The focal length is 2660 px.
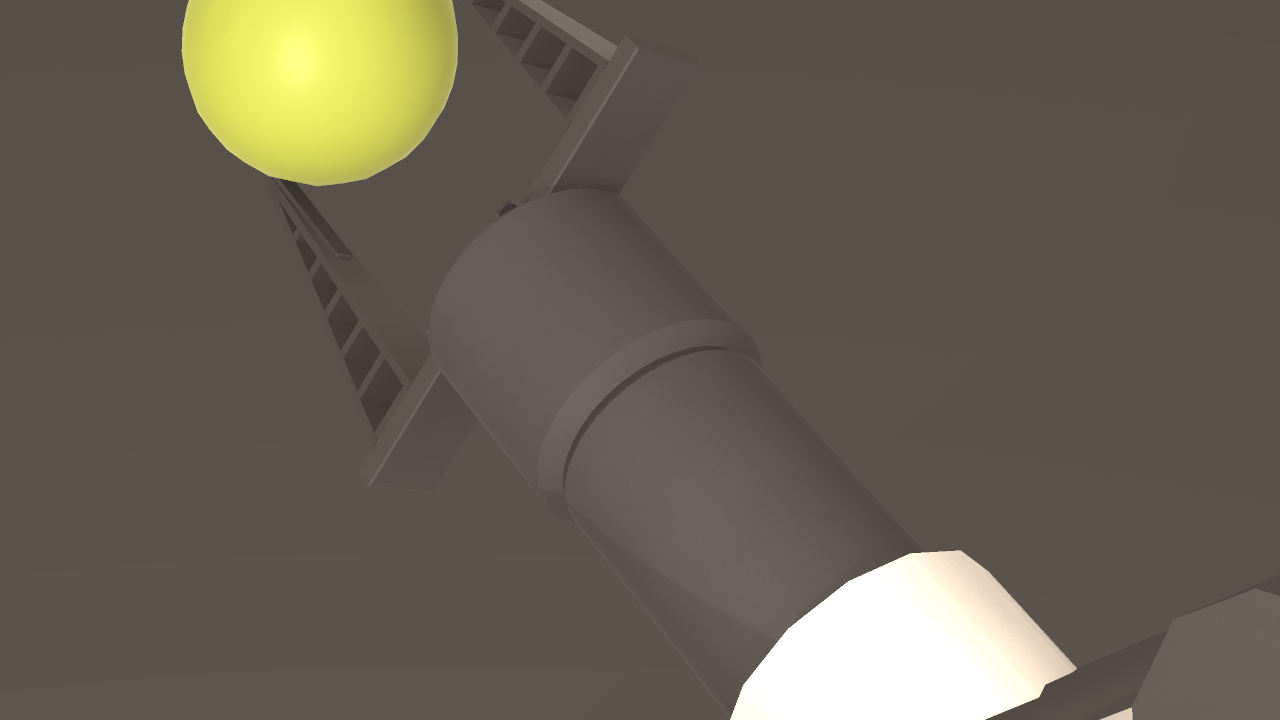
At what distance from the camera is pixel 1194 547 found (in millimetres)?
2050

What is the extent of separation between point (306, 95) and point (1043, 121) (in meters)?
1.937

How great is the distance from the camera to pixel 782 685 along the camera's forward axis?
52.5 centimetres

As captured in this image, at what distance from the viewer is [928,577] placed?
1.736ft

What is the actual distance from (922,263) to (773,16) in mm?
443

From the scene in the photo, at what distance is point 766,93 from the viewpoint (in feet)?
8.425

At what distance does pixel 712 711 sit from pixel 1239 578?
42.9 centimetres

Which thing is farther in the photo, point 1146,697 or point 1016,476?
point 1016,476

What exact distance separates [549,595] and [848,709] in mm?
1496

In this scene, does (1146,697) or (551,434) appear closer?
(1146,697)

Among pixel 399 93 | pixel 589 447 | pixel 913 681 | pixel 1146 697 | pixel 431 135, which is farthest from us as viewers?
pixel 431 135

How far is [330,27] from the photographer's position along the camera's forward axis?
2.150 feet

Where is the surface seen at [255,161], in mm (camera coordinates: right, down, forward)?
(-98, -51, 680)

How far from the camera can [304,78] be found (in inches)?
25.87

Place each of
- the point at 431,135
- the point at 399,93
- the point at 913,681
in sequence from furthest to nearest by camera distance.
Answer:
1. the point at 431,135
2. the point at 399,93
3. the point at 913,681

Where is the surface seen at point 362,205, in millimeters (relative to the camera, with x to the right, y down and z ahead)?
(-252, -140, 2412)

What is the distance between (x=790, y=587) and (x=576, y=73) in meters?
0.151

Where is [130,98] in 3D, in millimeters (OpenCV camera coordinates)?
(-489, -251, 2553)

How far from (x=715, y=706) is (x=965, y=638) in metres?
1.405

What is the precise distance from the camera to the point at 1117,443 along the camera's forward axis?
84.61 inches

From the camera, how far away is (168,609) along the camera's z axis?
1.987m

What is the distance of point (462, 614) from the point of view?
1.985 m
